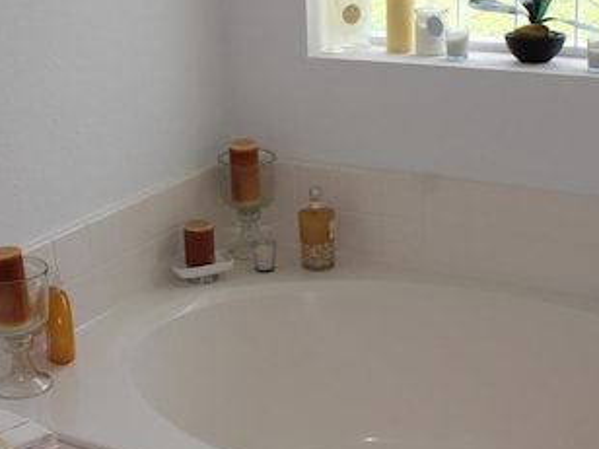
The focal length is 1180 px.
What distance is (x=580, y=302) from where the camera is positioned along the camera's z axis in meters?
2.61

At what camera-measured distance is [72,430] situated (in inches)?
85.2

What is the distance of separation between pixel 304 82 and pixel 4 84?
80 cm

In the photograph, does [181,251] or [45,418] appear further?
[181,251]

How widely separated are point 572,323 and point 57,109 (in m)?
1.19

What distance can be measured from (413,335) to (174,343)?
56 cm

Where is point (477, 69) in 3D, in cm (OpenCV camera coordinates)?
(39, -34, 262)

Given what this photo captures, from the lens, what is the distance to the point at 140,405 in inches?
88.6

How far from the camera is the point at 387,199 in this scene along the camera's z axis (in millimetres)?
2809

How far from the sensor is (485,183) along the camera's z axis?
269 cm

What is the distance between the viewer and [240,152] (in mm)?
2797

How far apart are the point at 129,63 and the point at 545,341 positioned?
43.7 inches

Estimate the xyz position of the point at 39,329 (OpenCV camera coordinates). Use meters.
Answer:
(-0.50, 0.20, 2.27)

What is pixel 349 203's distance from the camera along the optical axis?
286 centimetres

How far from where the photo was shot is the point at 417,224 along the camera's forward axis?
9.17ft

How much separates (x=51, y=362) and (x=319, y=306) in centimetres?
67

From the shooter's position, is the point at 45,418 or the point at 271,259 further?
the point at 271,259

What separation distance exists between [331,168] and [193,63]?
1.38ft

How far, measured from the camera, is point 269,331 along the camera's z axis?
2.77m

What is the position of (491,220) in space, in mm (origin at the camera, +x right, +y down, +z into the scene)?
(435, -9, 2702)
